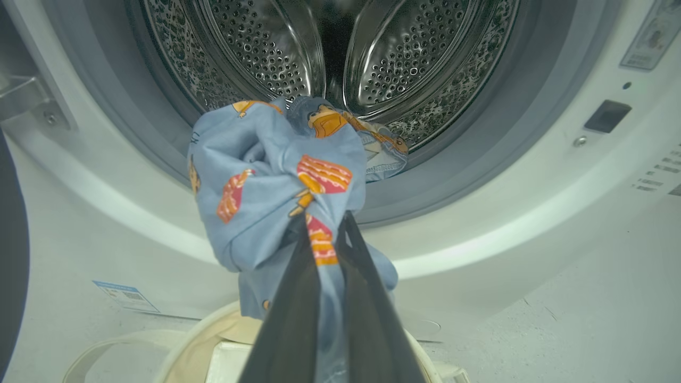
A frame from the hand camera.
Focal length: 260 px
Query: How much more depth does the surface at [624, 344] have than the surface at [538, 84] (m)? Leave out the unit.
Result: 0.374
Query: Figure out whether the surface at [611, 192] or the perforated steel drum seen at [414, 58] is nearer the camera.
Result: surface at [611, 192]
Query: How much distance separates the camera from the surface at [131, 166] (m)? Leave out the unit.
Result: 0.230
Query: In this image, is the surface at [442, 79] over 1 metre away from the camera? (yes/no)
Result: no
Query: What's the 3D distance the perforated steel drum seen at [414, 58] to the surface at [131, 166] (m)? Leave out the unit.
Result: 0.492
